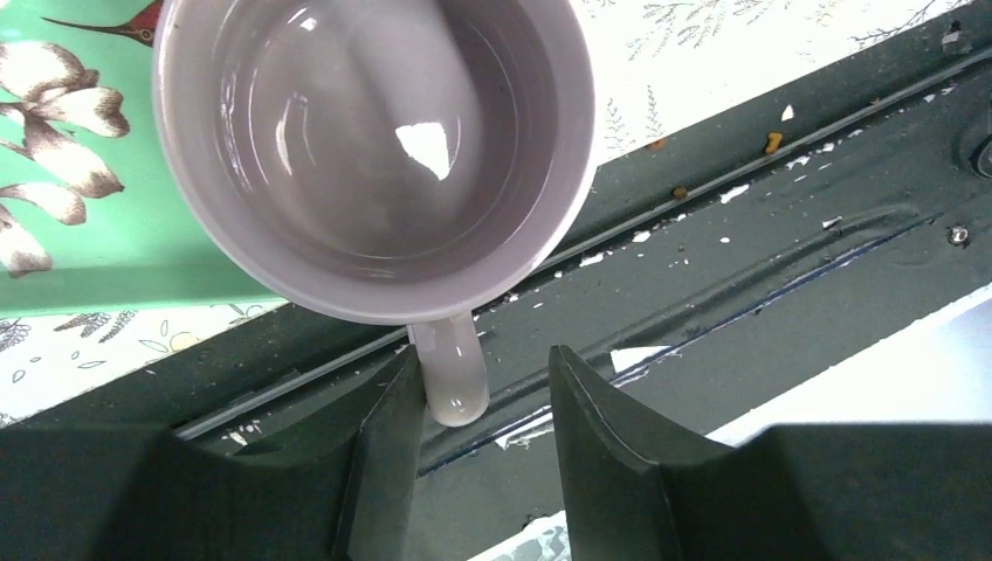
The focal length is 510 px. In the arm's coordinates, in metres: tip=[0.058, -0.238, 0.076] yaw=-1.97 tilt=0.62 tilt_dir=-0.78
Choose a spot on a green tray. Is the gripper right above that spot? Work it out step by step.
Green tray: pixel (108, 248)
Spot straight below the gripper: (453, 286)
Offset right in the picture ≈ -0.122 m
Offset up in the picture ≈ 0.022 m
Picture right, in the arm's axes = (cos(yaw), sin(yaw)) = (cos(-1.97), sin(-1.97)) = (-0.389, -0.921)
Picture up, in the arm's axes = (-sin(yaw), cos(yaw)) = (0.921, -0.389)
Move = offset right × picture right + offset up × picture up = -0.122 × (-0.389, -0.921) + 0.022 × (0.921, -0.389) = (0.068, 0.104) m
New position = tip + move = (0.058, -0.238) + (0.068, 0.104) = (0.126, -0.134) m
Length of the move = √(0.068² + 0.104²) = 0.124 m
Lined up (within 0.02 m)? 0.124 ≥ 0.02, so no
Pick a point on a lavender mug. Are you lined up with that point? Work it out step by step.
Lavender mug: pixel (387, 195)
Spot straight below the gripper: (453, 286)
Offset right in the picture ≈ -0.026 m
Offset up in the picture ≈ 0.041 m
Picture right, in the arm's axes = (cos(yaw), sin(yaw)) = (cos(-1.97), sin(-1.97)) = (-0.389, -0.921)
Picture up, in the arm's axes = (-sin(yaw), cos(yaw)) = (0.921, -0.389)
Move = offset right × picture right + offset up × picture up = -0.026 × (-0.389, -0.921) + 0.041 × (0.921, -0.389) = (0.048, 0.008) m
New position = tip + move = (0.058, -0.238) + (0.048, 0.008) = (0.106, -0.230) m
Length of the move = √(0.048² + 0.008²) = 0.049 m
Lined up (within 0.02 m)? 0.049 ≥ 0.02, so no
